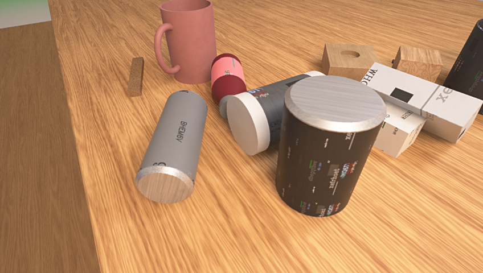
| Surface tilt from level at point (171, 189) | 90° |
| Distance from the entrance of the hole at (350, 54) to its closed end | 0.7 centimeters |
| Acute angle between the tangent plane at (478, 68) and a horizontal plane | 90° |
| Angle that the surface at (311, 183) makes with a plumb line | 0° |
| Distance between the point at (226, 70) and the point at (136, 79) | 16.6 centimeters |
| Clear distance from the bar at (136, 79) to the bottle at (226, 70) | 11.4 centimeters |
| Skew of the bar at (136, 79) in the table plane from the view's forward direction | 13° |
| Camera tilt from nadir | 49° |
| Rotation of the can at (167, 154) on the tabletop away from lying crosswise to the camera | 90° |
